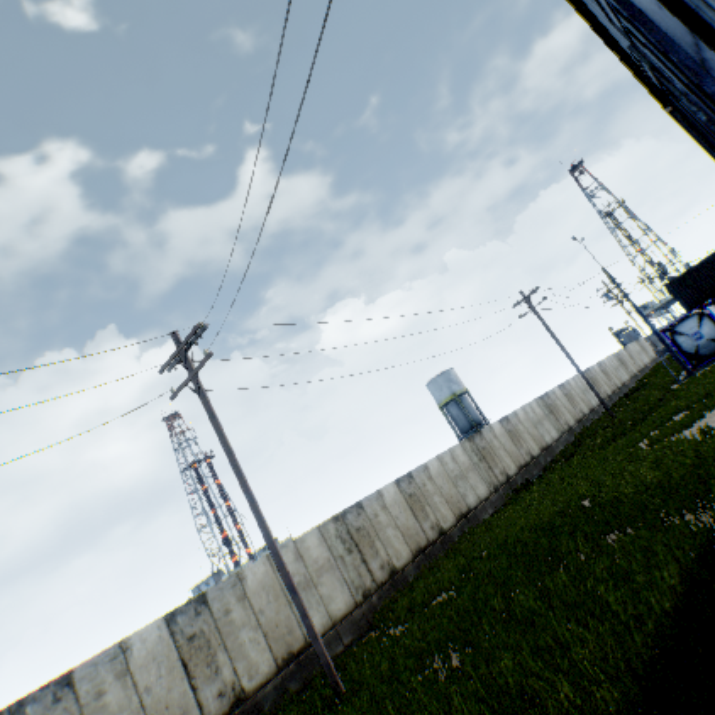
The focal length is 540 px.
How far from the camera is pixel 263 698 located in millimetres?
16311

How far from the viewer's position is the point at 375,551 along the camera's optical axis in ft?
70.8

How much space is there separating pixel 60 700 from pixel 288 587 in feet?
18.3

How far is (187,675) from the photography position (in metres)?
15.4

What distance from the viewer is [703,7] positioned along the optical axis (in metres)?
6.51

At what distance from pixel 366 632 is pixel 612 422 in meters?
20.5

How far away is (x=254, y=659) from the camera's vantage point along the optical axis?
1673cm

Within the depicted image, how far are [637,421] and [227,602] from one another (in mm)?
19596

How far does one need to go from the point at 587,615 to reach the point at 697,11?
28.5 ft

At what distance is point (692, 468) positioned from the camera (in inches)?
485

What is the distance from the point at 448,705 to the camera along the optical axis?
29.6ft

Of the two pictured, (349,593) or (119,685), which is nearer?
(119,685)

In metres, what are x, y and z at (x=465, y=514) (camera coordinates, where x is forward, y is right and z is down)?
(26.12, 5.04, 7.00)

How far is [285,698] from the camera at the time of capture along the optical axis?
15.9 metres

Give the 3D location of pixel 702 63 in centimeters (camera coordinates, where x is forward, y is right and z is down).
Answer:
(963, 670, -571)

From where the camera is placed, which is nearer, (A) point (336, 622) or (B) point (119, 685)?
(B) point (119, 685)

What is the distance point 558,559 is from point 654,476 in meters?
3.18

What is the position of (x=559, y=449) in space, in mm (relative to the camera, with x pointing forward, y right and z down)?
(35611, 13108, 5654)

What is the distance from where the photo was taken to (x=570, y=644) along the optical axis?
7.67 m

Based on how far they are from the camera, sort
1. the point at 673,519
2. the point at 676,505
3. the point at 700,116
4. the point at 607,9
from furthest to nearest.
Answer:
1. the point at 700,116
2. the point at 607,9
3. the point at 676,505
4. the point at 673,519

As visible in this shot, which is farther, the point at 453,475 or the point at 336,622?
the point at 453,475

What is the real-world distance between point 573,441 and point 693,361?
31.8ft

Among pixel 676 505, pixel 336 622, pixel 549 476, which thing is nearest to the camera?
pixel 676 505
